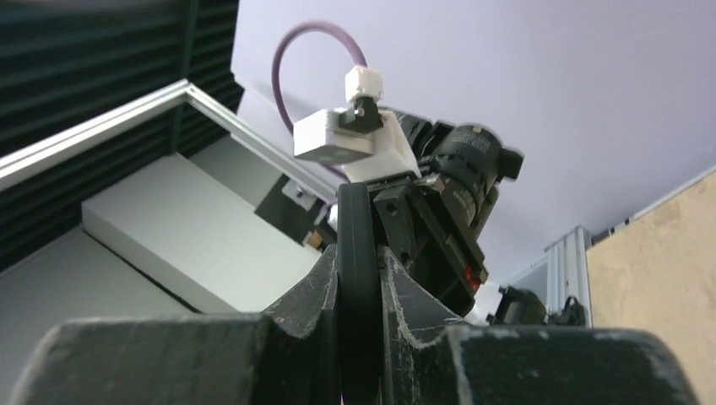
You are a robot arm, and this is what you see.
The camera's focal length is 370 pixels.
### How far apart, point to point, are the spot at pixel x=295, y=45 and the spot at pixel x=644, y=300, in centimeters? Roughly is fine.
82 centimeters

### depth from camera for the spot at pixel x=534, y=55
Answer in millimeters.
611 millimeters

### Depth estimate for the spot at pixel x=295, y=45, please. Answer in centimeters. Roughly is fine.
85 centimeters

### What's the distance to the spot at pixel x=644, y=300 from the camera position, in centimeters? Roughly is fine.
50 centimeters

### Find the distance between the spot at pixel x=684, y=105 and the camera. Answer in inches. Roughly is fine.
22 inches

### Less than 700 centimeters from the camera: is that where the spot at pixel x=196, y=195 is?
yep

